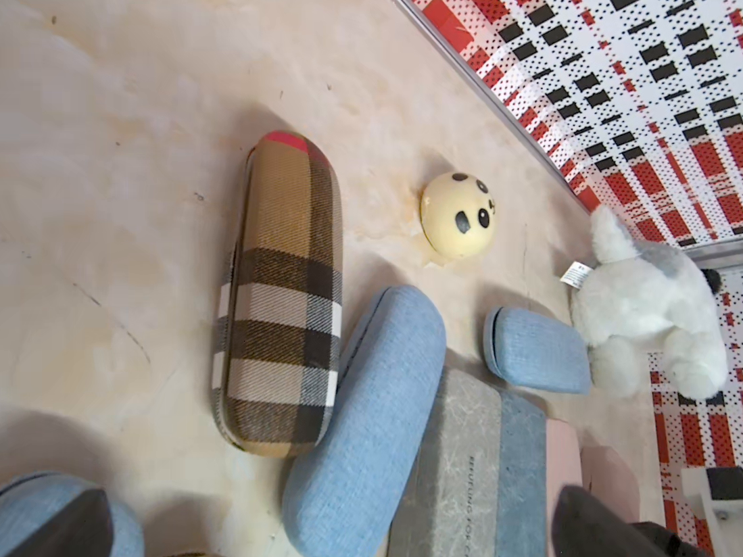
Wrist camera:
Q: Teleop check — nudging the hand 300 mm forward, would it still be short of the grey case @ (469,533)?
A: No.
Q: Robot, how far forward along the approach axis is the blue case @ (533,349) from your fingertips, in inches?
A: Around 9.5 in to go.
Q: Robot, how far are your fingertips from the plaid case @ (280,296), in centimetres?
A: About 12.7 cm.
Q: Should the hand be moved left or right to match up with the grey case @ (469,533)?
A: Right, as far as I can tell.
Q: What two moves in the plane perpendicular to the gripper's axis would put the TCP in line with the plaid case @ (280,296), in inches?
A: You'd move 0.9 in left and 1.0 in down.
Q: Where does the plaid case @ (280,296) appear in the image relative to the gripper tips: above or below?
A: In the image, the plaid case @ (280,296) is above the gripper tips.
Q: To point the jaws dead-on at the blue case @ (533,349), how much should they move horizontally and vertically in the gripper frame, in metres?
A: The gripper should go 0.169 m right and 0.149 m down.
